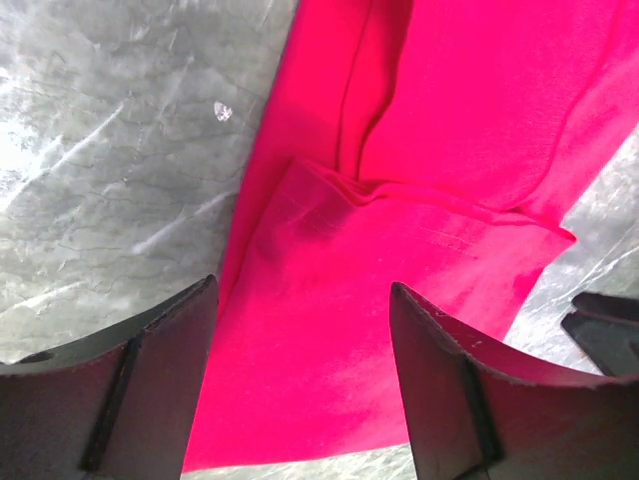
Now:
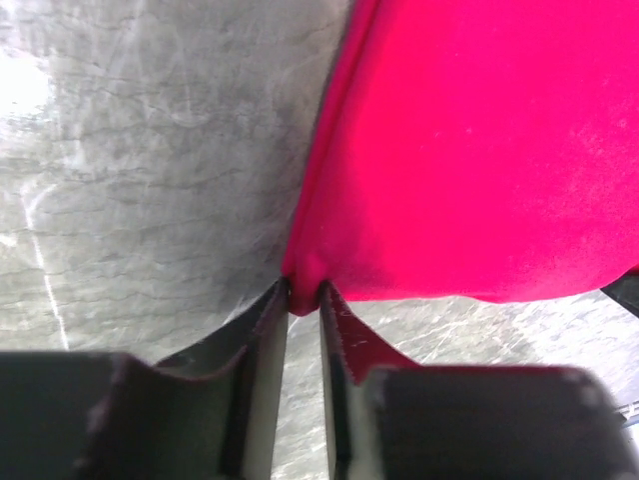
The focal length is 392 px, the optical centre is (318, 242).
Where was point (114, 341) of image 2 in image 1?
out of view
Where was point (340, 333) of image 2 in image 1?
on the gripper
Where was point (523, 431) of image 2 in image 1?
on the gripper
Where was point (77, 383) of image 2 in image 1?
on the gripper
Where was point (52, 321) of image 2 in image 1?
out of view
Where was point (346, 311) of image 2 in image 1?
on the gripper
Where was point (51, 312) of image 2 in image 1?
out of view
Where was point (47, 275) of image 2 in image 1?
out of view
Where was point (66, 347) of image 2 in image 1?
out of view
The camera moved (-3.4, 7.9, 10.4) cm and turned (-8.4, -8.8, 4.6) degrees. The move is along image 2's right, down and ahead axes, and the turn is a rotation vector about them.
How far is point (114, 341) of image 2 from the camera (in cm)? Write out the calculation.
Match in image 1: out of view, so can't triangulate
Depth ≈ 13.6 cm
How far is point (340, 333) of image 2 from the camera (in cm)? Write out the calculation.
Match in image 1: it moves with the camera, so can't triangulate
Depth ≈ 9.3 cm
